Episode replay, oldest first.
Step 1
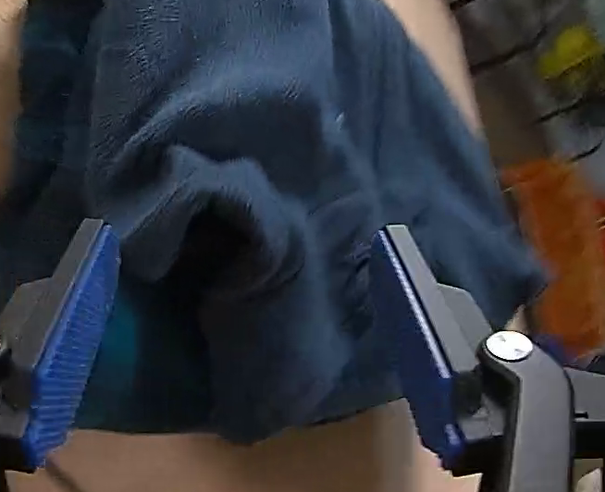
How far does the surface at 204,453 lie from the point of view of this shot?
Looks like 26.6 cm.
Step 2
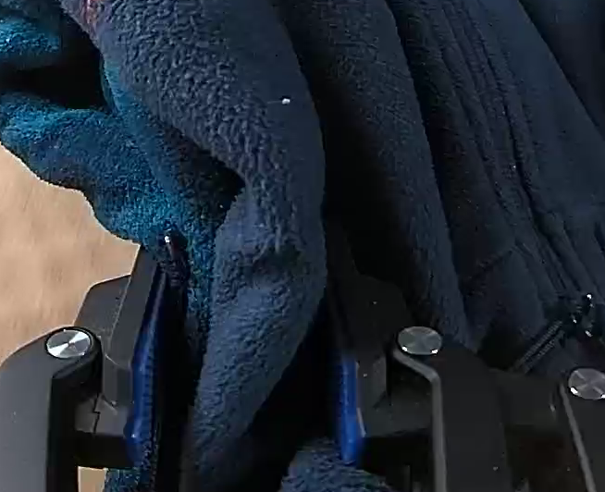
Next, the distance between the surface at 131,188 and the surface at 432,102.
approx 7.4 cm
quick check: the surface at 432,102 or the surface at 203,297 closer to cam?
Closer: the surface at 203,297
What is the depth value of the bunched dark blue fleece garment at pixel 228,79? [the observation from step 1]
It's 15.8 cm away.
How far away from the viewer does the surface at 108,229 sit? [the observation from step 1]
About 11.0 cm from the camera.
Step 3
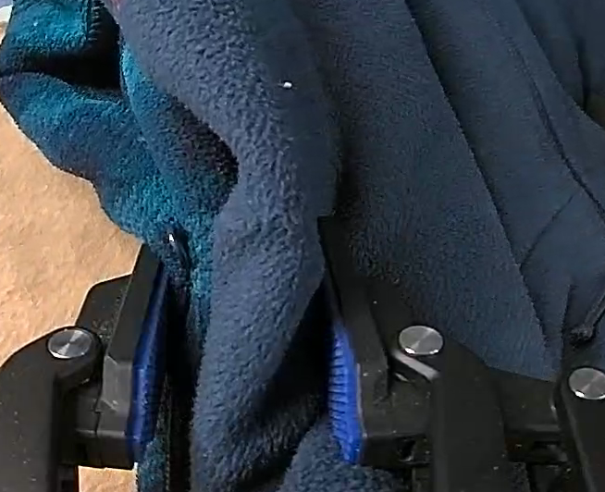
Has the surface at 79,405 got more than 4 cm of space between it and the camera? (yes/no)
Yes.
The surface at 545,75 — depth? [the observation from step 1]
Approximately 233.8 cm.
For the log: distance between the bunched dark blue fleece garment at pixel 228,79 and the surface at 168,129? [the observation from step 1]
Just about 2.5 cm.
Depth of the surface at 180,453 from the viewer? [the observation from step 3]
The depth is 9.1 cm.
